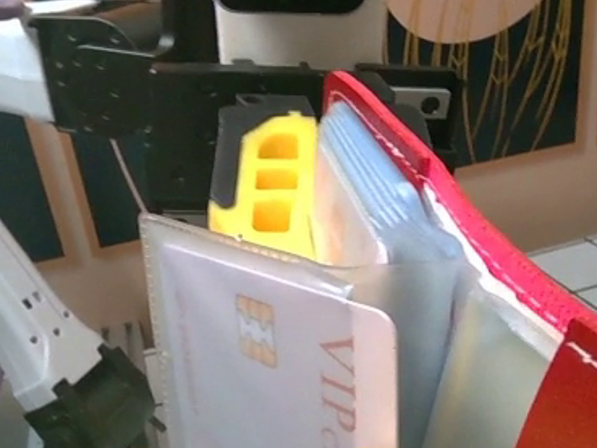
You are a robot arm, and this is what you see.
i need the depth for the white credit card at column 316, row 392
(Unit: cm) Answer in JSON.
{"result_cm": 9.5}
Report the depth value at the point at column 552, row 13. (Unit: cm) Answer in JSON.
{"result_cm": 84.3}
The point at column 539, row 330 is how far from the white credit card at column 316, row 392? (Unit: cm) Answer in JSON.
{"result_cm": 3.4}
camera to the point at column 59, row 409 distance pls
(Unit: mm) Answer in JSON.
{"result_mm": 438}
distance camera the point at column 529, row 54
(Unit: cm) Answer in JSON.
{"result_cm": 85.5}
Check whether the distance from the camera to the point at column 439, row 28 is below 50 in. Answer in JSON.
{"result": true}
